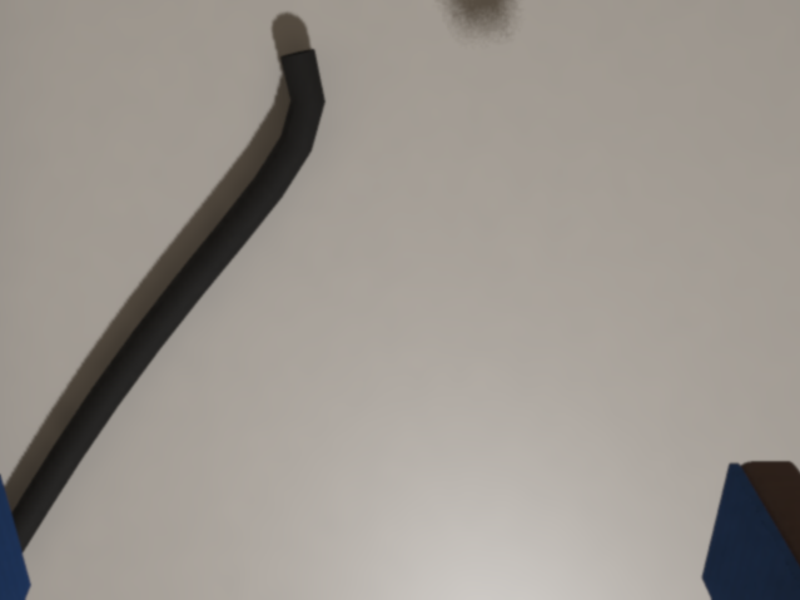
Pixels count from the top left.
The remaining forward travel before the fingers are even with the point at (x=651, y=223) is 0.076 m.
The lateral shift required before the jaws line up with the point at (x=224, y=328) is 0.028 m to the left.
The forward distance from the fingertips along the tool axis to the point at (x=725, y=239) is 0.077 m.
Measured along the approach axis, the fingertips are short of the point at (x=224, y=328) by 0.064 m.
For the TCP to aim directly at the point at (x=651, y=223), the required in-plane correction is 0.061 m to the right and 0.012 m up.
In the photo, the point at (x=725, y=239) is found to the right of the gripper.
